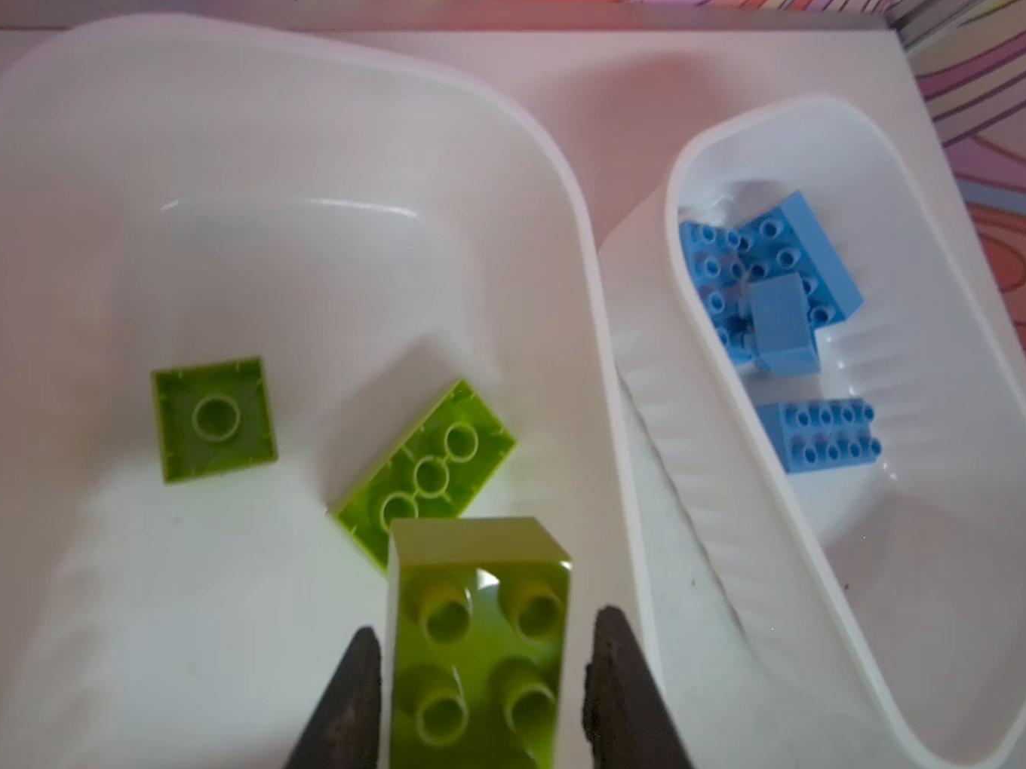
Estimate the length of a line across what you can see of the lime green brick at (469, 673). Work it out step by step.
Actual span ~ 2.7 cm
Endpoints: (393, 672), (559, 676)
Apparent span = sqrt((559 - 393)**2 + (676 - 672)**2) = 166 px
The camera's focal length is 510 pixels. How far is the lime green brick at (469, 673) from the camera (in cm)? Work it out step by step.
Distance from the camera = focal length * actual span / apparent span = 510 * 2.7 / 166 = 8.3 cm
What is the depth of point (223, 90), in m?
0.14
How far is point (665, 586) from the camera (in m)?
0.23
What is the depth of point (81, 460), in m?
0.15
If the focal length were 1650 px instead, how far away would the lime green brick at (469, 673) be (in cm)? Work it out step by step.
Distance from the camera = focal length * actual span / apparent span = 1650 * 2.7 / 166 = 26.8 cm
